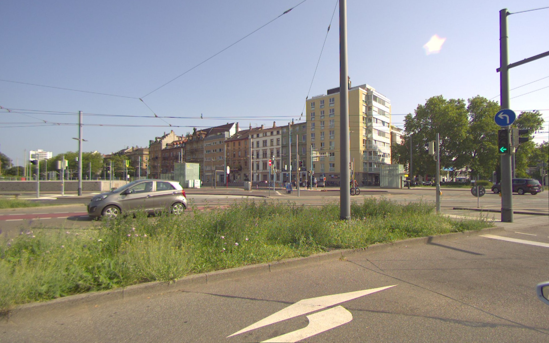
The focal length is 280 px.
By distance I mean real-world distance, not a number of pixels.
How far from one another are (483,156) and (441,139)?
9.31 metres

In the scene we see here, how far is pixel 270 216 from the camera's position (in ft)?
25.6

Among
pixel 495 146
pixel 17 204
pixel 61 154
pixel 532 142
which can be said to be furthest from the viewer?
pixel 532 142

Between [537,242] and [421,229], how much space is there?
2490 mm

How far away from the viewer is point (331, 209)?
8.75 metres

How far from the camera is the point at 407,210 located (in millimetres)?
9018

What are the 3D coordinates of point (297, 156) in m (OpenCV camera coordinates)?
(5.88, -4.64, 79.62)

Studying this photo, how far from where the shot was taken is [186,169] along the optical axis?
4817 centimetres

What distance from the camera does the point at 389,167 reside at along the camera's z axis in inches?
2010

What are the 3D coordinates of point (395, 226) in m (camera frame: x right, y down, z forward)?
(2.89, 1.25, 6.86)

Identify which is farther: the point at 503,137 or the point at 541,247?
the point at 503,137

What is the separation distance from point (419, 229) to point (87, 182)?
41.0m

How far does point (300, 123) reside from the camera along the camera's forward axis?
259 feet

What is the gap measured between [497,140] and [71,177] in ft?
254

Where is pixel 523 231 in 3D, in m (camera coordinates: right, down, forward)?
(6.70, 1.51, 7.63)

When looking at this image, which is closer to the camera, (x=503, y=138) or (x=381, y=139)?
(x=503, y=138)

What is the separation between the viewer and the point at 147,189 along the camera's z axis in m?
12.2

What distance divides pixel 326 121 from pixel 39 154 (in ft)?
199

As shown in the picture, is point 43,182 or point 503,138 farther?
point 503,138

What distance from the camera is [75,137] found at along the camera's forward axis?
24487 mm

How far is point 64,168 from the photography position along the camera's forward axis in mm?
26226

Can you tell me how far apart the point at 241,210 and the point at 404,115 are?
7152 centimetres

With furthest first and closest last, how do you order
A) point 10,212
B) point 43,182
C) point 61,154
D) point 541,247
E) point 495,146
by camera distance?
point 495,146, point 43,182, point 61,154, point 10,212, point 541,247
